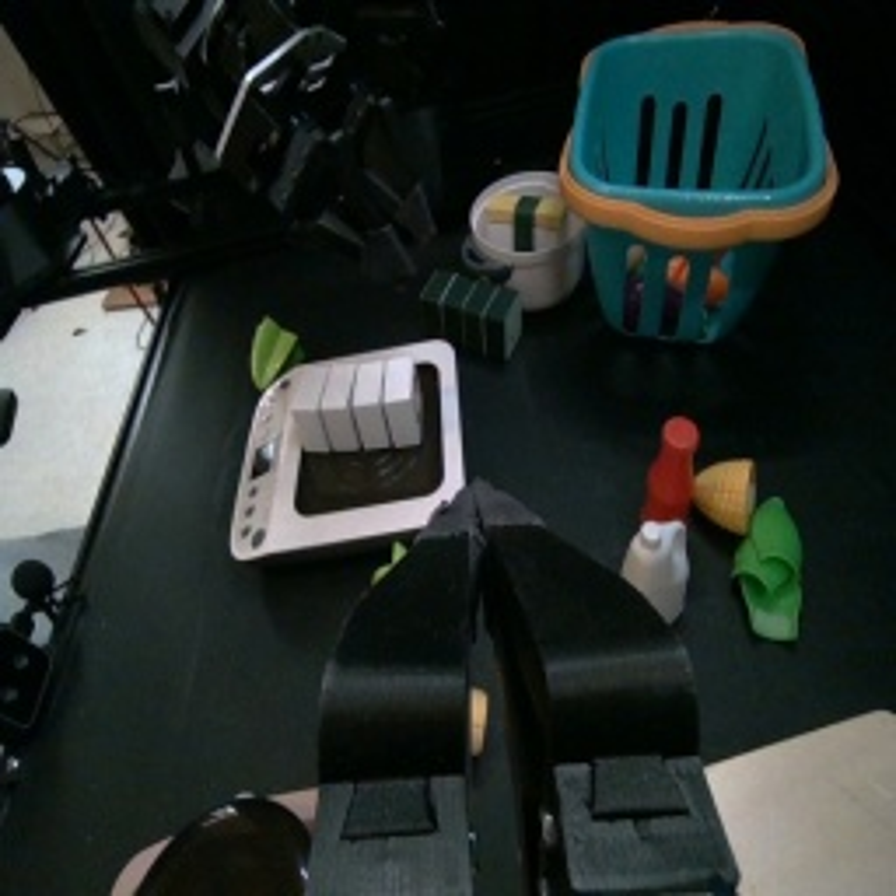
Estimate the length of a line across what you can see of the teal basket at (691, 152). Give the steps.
Actual size: about 18.1 cm
Edge pixels: (579, 212), (826, 147)
Size in pixels = sqrt((826 - 579)^2 + (212 - 147)^2) = 255 px
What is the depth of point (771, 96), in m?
0.53
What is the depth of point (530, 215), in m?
0.53
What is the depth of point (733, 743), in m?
0.32
